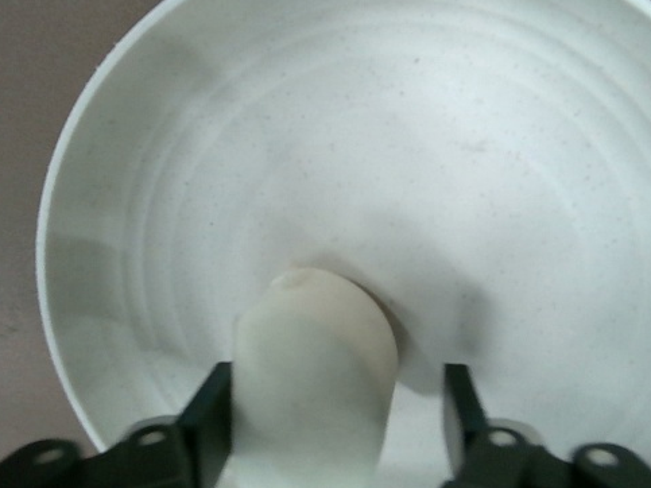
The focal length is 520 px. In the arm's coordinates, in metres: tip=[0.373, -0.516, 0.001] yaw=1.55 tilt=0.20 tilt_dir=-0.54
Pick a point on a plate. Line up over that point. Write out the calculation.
Plate: at (479, 124)
Where the gripper would land: (340, 408)
Error right in the picture ≈ 0.040 m
Error up in the picture ≈ 0.088 m
Picture right, in the arm's axes = (cos(yaw), sin(yaw)) = (cos(1.55), sin(1.55)) = (0.021, 1.000)
Picture up, in the arm's axes = (-sin(yaw), cos(yaw)) = (-1.000, 0.021)
Move = error right · picture right + error up · picture up = 0.040 · (0.021, 1.000) + 0.088 · (-1.000, 0.021) = (-0.087, 0.042) m
Target = tip + move = (0.373, -0.516) + (-0.087, 0.042) = (0.286, -0.474) m
Length of the move = √((-0.087)² + 0.042²) = 0.097 m
Already lined up (within 0.02 m)? 0.097 ≥ 0.02, so no
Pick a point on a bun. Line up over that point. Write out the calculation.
Bun: at (317, 394)
Where the gripper would land: (340, 408)
Error right in the picture ≈ -0.001 m
Error up in the picture ≈ 0.023 m
Picture right, in the arm's axes = (cos(yaw), sin(yaw)) = (cos(1.55), sin(1.55)) = (0.021, 1.000)
Picture up, in the arm's axes = (-sin(yaw), cos(yaw)) = (-1.000, 0.021)
Move = error right · picture right + error up · picture up = -0.001 · (0.021, 1.000) + 0.023 · (-1.000, 0.021) = (-0.023, -0.001) m
Target = tip + move = (0.373, -0.516) + (-0.023, -0.001) = (0.350, -0.517) m
Length of the move = √((-0.023)² + (-0.001)²) = 0.023 m
Already lined up (within 0.02 m)? 0.023 ≥ 0.02, so no
